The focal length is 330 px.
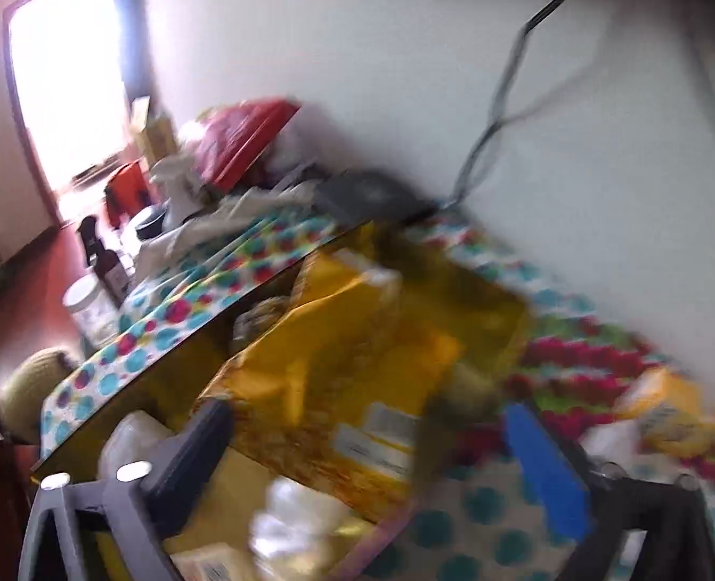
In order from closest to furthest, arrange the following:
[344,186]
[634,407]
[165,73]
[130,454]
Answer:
[130,454] → [634,407] → [344,186] → [165,73]

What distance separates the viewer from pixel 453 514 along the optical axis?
0.150 metres

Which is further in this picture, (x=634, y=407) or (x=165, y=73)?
(x=165, y=73)

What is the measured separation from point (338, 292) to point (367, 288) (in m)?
0.016

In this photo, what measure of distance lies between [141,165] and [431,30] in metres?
1.552

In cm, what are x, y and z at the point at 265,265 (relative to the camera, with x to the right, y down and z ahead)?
(-8.9, -2.4, 30.7)

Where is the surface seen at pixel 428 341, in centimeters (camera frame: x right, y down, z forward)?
(4.1, 2.9, 18.3)

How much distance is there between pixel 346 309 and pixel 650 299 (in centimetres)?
27.8

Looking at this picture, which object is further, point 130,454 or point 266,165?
point 266,165

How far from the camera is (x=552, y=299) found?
0.886 ft

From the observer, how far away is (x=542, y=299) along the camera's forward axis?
27.1cm

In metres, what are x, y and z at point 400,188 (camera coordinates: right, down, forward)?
(0.050, -0.121, 0.372)

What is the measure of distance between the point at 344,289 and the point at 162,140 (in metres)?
0.403

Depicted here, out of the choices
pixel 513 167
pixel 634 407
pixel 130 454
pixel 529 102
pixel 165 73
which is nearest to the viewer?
pixel 130 454

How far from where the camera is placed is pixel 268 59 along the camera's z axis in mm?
463

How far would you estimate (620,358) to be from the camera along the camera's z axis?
216 mm

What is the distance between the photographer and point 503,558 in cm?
12.5

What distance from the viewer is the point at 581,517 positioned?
46mm

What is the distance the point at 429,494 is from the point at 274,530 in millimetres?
92

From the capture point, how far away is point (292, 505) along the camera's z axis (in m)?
0.125

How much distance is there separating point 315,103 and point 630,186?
0.428m

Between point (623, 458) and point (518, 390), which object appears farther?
point (518, 390)

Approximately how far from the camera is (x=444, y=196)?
14.27 inches
